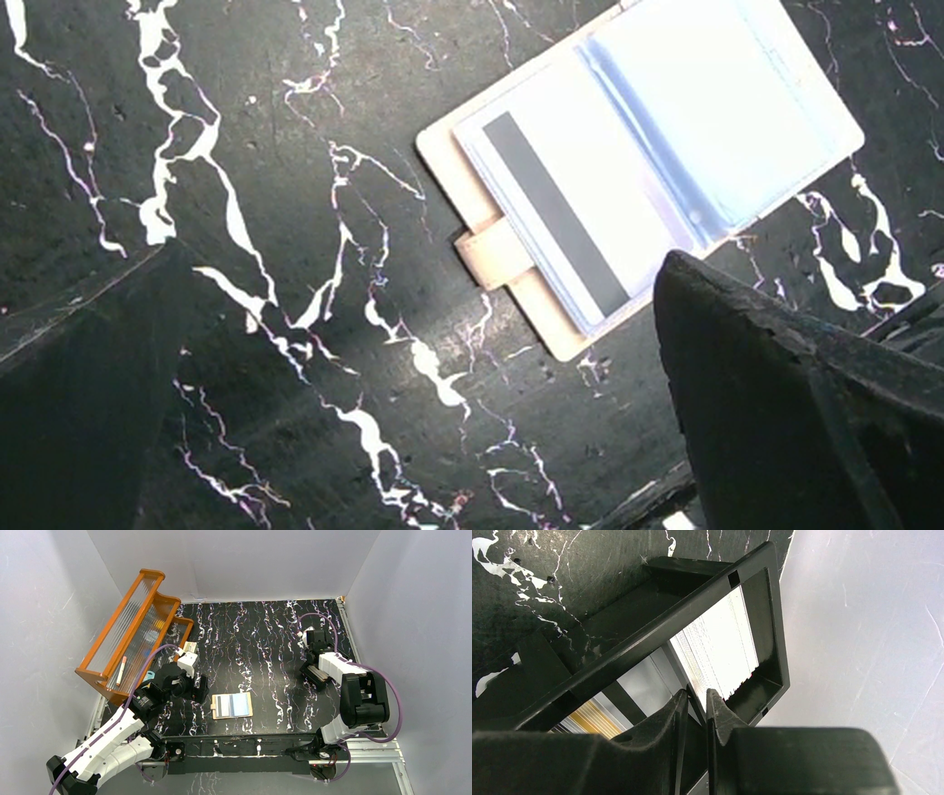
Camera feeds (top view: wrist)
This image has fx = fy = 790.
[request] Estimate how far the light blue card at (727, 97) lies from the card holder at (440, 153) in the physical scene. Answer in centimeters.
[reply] The distance is about 11.7 centimeters.
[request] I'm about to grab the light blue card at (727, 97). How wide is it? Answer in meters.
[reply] It's about 0.099 meters across.
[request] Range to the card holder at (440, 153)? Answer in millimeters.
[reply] Maybe 299 millimeters.
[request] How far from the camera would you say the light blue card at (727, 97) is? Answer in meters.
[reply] 0.312 meters from the camera.
